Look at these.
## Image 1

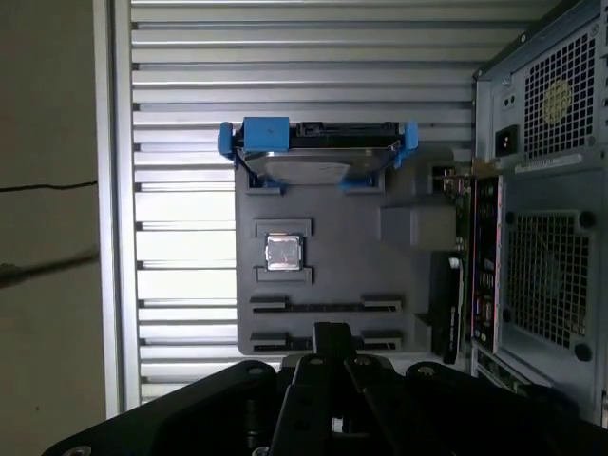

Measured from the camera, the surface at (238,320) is 15 inches away.
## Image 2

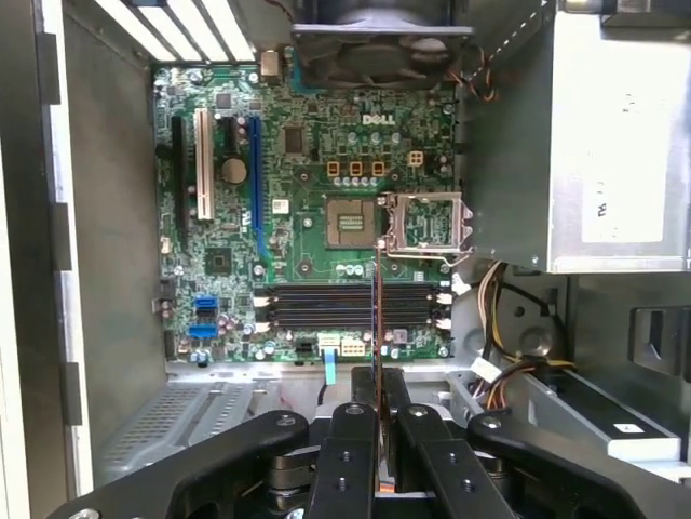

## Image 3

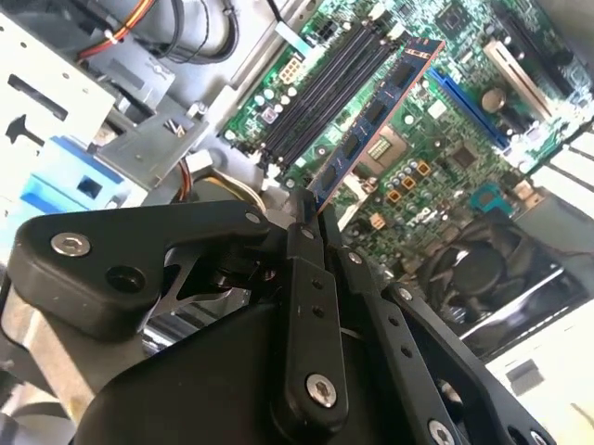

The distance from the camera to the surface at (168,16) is 12 inches.
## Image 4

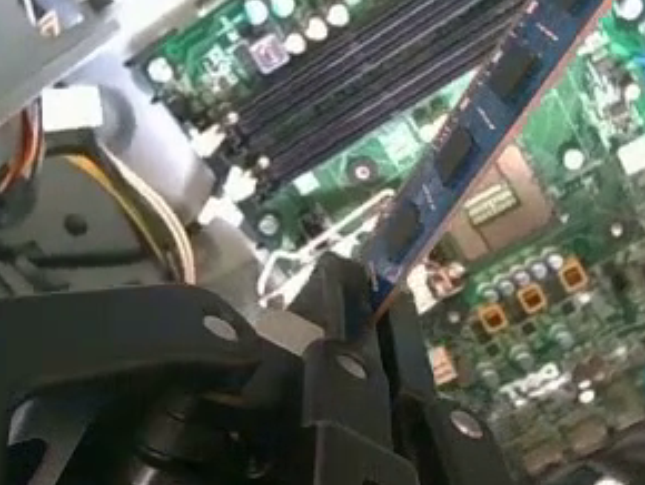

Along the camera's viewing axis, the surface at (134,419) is 4 inches out.
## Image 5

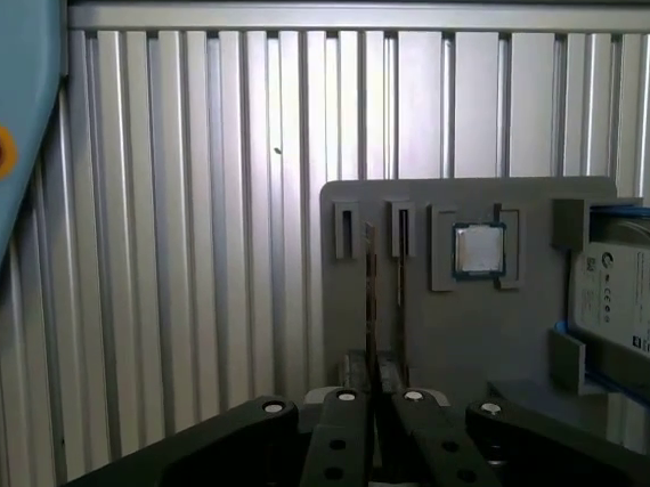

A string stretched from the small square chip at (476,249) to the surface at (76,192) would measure 11 inches.
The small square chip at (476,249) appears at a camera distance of 12 inches.
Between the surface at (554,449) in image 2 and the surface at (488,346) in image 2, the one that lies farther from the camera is the surface at (488,346) in image 2.
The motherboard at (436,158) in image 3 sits 14 inches from the camera.
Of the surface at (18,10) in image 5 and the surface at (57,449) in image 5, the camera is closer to the surface at (18,10) in image 5.
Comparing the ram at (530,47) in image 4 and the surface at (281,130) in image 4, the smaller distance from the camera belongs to the ram at (530,47) in image 4.
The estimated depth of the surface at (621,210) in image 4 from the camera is 14 inches.
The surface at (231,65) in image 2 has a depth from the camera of 13 inches.
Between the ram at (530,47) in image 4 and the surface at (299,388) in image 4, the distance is 3 inches.
